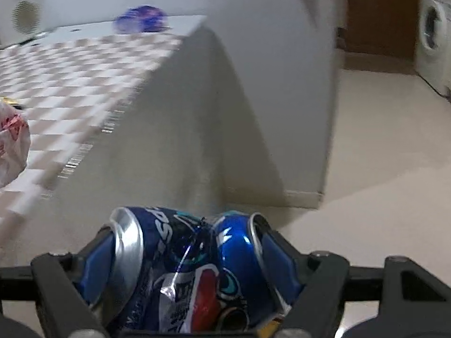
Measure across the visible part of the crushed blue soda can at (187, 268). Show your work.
Actual size: about 5.2 cm
Endpoints: (111, 270), (262, 268)
Apparent size = sqrt((262 - 111)^2 + (270 - 268)^2) = 151 px
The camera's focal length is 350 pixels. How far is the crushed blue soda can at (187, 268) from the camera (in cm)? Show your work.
Distance from the camera = focal length * actual size / apparent size = 350 * 5.2 / 151 = 12.1 cm
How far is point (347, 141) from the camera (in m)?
1.75
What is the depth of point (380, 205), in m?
1.32
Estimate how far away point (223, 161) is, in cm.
134.7
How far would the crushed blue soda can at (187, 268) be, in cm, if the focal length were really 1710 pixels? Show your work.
Distance from the camera = focal length * actual size / apparent size = 1710 * 5.2 / 151 = 58.9 cm
